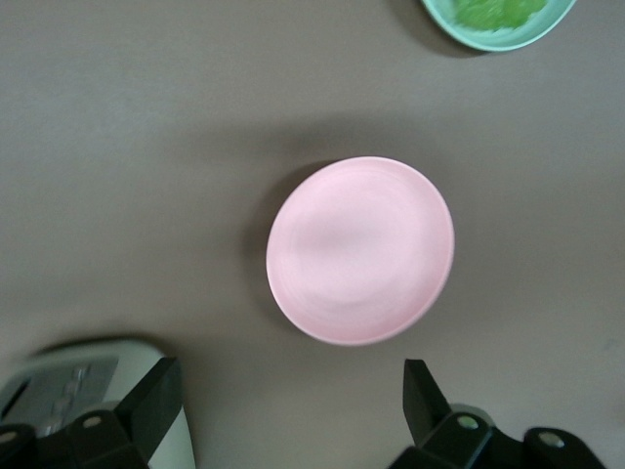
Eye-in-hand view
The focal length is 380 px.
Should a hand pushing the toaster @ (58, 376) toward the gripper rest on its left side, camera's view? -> yes
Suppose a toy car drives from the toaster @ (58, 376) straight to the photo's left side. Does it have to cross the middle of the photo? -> no
